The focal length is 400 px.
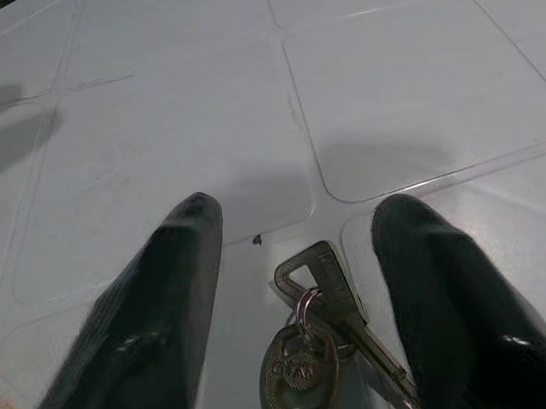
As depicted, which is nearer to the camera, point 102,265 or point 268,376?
point 268,376

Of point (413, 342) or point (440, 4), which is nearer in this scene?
point (413, 342)

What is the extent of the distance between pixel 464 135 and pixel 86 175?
151 millimetres

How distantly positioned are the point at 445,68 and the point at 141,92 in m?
0.142

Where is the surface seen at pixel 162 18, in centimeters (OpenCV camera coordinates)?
(-6.4, -10.8, 22.4)

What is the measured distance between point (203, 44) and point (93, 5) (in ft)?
0.296

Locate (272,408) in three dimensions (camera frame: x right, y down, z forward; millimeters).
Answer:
(0, 53, 105)

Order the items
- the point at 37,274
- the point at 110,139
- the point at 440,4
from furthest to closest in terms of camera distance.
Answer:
1. the point at 440,4
2. the point at 110,139
3. the point at 37,274

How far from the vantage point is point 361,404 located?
4.11 inches

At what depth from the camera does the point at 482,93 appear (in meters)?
0.170

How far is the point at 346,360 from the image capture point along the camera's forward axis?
0.363 ft

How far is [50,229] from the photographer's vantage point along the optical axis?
5.72 inches

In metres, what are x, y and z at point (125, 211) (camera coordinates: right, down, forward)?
(-0.055, 0.003, 0.147)

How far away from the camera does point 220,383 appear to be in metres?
0.110

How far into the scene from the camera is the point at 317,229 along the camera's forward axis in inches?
5.35

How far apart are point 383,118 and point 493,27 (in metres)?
0.088

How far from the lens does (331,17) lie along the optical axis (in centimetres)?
21.2

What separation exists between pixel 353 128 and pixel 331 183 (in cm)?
3.1

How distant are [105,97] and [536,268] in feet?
0.613

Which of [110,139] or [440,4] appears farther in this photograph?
[440,4]

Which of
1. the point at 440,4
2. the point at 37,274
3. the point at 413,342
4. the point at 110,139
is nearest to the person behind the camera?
the point at 413,342

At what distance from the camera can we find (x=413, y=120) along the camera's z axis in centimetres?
16.3

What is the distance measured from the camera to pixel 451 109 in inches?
6.54
